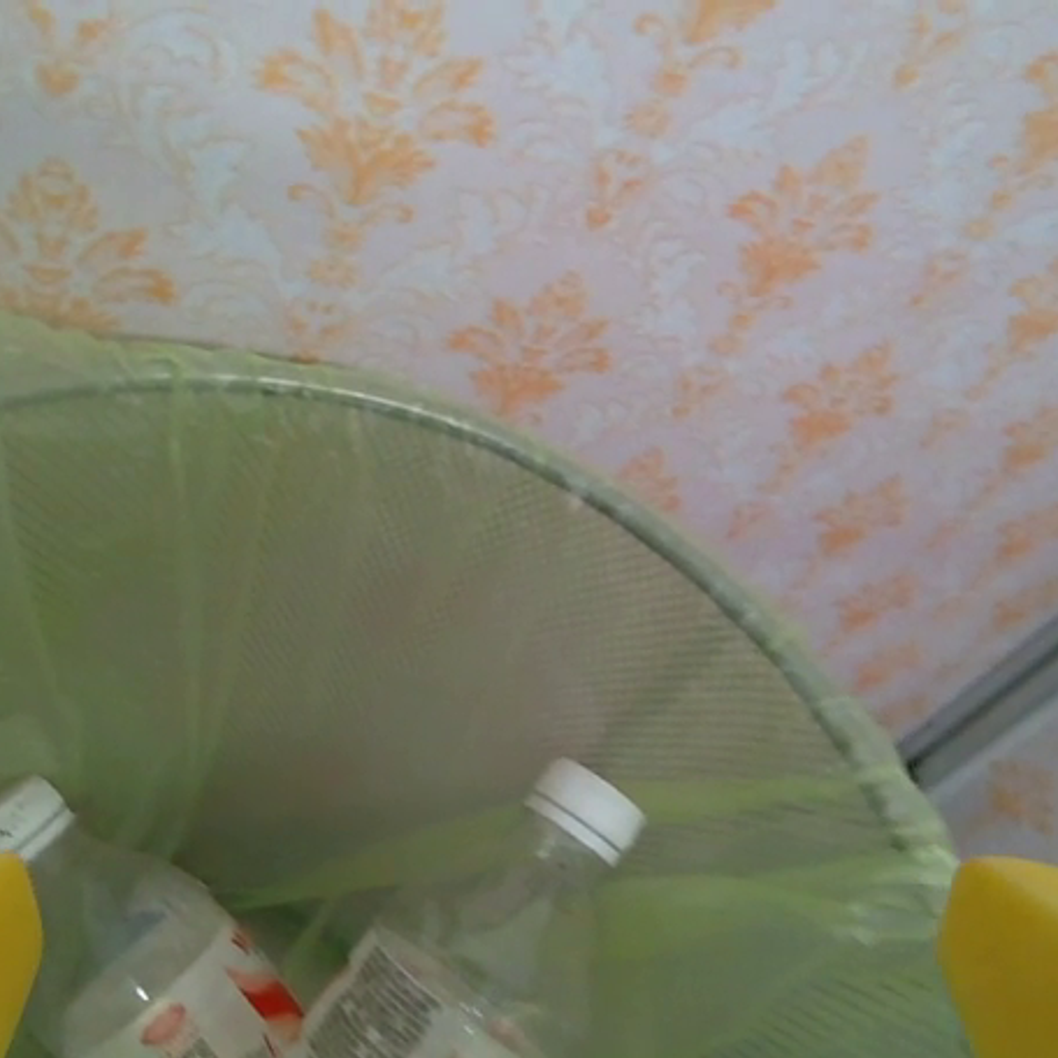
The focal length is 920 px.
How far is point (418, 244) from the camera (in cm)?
25.0
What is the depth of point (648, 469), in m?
0.355
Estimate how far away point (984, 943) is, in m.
0.088
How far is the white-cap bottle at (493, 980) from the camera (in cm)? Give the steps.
True size ≈ 6.3 cm
Opposite edges: (390, 905), (577, 1042)
Apparent size = √((577 - 390)² + (1042 - 905)²) = 232 px
Depth = focal length × true size / apparent size = 920 × 6.3 / 232 = 25.0 cm
